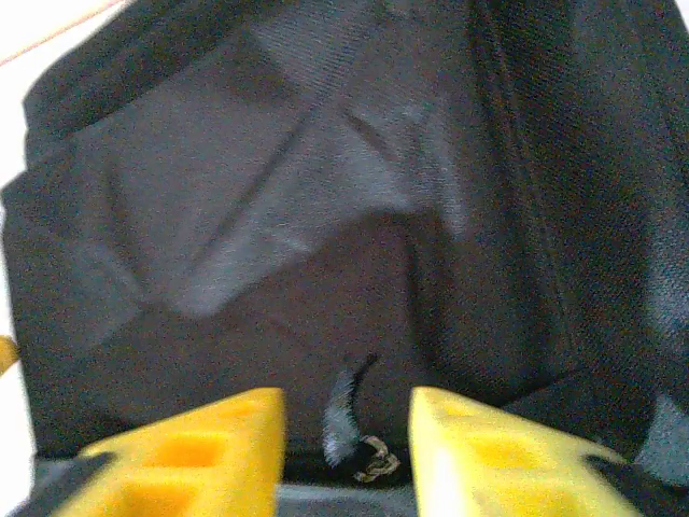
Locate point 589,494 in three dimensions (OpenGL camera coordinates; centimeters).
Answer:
(3.3, -3.2, -5.6)

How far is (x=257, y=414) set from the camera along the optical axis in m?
0.080

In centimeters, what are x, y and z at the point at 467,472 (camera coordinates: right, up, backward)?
(1.9, -3.2, -6.1)

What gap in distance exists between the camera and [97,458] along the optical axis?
0.064 m

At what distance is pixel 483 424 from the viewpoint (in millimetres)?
74

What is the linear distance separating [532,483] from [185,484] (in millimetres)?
48

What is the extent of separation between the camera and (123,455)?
0.064 meters

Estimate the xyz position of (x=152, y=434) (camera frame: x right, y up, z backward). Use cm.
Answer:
(-3.2, -3.0, -7.1)

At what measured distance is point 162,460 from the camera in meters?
0.069

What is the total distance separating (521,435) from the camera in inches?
2.79

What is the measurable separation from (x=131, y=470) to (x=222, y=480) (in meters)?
0.014

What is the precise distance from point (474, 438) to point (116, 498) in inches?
2.14

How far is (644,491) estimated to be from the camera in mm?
56

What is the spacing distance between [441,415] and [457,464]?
0.045 feet

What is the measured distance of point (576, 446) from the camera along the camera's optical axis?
0.219ft

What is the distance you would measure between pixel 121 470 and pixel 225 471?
0.015 metres

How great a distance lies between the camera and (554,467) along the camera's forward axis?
0.202ft
